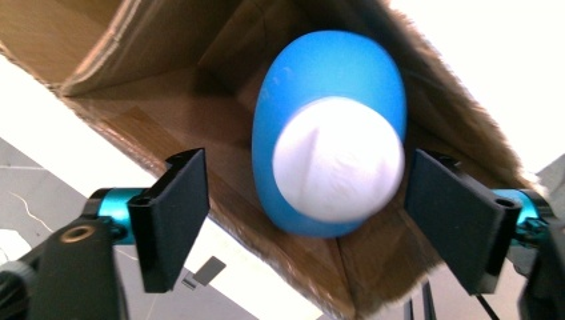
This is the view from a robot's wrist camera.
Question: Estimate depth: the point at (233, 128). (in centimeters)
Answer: 19.4 centimeters

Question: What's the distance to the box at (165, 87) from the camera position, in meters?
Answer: 0.159 meters

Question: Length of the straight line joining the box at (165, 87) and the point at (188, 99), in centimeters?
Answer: 1.5 centimeters

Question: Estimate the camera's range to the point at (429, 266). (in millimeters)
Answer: 117 millimeters

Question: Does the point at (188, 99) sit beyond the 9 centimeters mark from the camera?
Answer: Yes

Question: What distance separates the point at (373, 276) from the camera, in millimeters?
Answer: 142 millimeters

